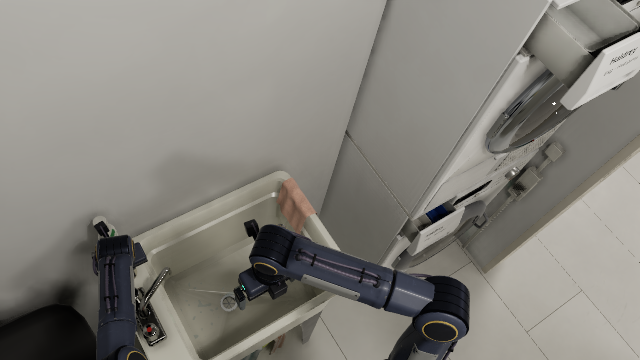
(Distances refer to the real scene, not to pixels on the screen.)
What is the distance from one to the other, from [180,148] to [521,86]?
0.808 m

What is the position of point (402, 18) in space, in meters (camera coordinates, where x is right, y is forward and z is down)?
(0.200, 1.248, -0.392)

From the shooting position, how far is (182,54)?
101.5 cm

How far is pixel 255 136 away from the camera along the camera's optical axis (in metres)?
1.426

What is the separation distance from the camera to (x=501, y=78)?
1.061 m

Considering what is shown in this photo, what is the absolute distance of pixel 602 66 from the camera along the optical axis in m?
0.869

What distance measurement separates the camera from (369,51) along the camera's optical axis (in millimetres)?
1403

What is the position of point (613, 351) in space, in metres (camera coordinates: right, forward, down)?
(1.370, 2.403, 0.800)

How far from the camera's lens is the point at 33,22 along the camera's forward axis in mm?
784

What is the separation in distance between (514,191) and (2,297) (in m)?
1.775

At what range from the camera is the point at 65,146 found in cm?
103.8

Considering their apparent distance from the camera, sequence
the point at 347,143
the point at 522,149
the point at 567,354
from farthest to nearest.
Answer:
the point at 567,354, the point at 347,143, the point at 522,149

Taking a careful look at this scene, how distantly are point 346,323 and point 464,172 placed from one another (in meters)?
1.093

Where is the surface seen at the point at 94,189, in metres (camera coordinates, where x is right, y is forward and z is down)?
(-0.529, 1.208, 0.022)

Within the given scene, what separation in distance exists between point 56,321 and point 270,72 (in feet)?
2.986

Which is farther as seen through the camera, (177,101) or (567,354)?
(567,354)

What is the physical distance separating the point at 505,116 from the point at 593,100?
0.613 metres

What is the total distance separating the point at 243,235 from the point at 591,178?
1.209 meters

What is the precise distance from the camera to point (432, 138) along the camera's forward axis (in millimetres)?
1348

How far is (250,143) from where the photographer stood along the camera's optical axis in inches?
56.76

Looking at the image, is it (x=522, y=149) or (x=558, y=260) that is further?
(x=558, y=260)

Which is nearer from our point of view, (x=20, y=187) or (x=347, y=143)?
(x=20, y=187)

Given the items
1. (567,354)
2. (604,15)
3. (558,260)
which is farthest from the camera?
(558,260)
